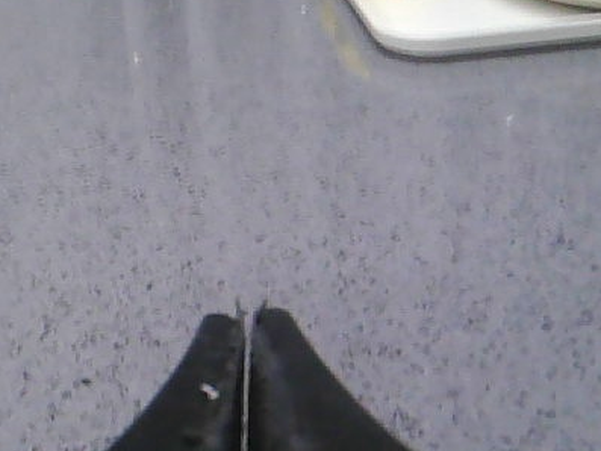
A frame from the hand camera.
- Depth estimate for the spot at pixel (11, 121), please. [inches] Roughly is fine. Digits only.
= 14
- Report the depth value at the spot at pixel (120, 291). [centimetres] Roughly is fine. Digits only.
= 24
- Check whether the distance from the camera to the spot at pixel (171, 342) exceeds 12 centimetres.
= yes
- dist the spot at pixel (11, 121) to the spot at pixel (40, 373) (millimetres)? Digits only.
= 194
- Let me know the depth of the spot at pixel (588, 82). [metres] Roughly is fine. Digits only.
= 0.37
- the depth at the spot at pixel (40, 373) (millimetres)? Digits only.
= 211
